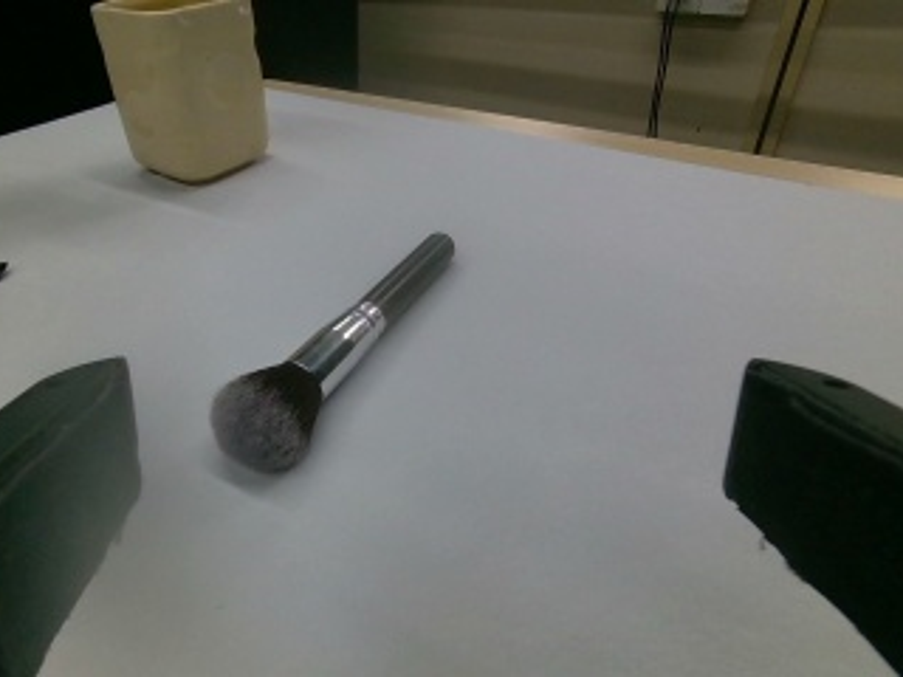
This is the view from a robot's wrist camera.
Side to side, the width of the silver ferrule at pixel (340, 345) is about 1.8 cm.
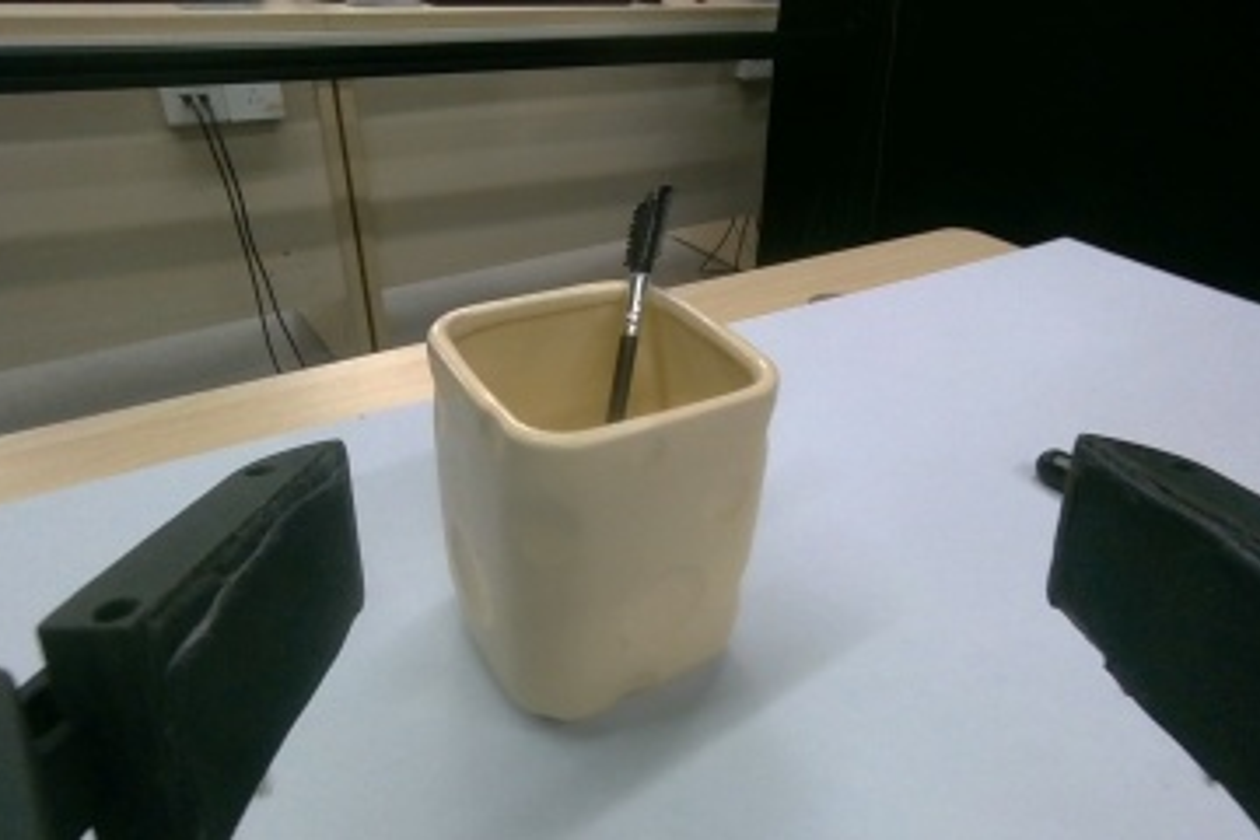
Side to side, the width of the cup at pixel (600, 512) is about 9.5 cm.
